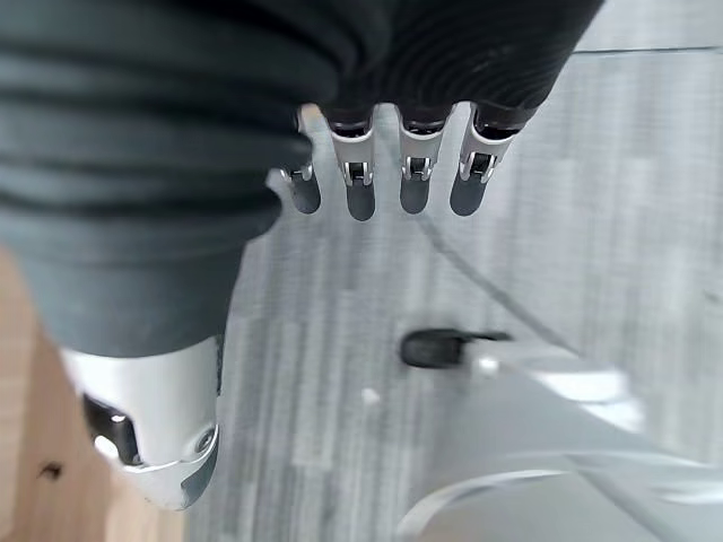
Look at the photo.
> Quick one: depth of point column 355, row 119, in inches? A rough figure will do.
5 in
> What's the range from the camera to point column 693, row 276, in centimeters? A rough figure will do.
51 cm
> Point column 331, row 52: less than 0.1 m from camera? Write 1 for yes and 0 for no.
1
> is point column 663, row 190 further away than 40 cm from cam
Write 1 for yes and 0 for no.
1
